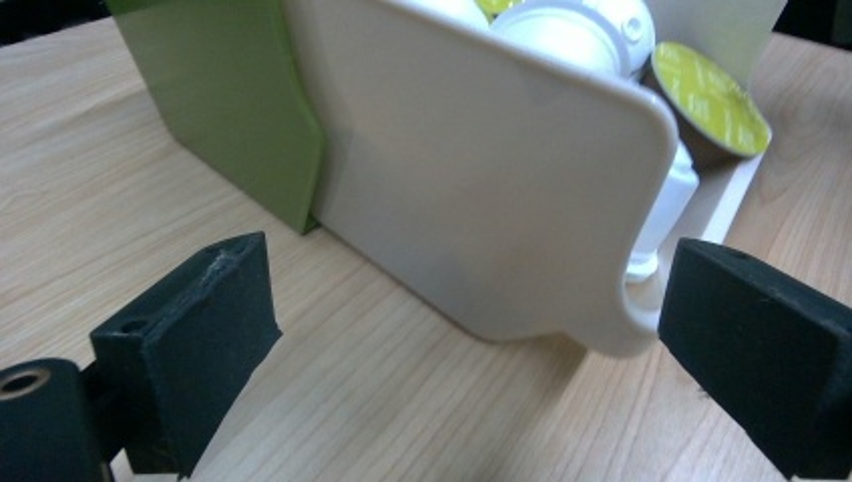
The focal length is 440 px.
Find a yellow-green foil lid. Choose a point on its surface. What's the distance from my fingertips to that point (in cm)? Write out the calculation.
Where the fingertips would meet: at (463, 270), depth: about 11.4 cm
Yellow-green foil lid: at (708, 97), depth: about 15.4 cm
Ahead = object depth - fingertip depth = 15.4 - 11.4 = 4.0 cm
Right of the fingertips: about 9.1 cm
Down from the fingertips: about -5.9 cm
Distance = sqrt(ahead^2 + right^2 + down^2) = sqrt(4.0^2 + 9.1^2 + (-5.9)^2) = 11.6 cm
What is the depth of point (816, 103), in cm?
28.6
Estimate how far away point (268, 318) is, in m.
0.092
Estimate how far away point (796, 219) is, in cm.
21.5
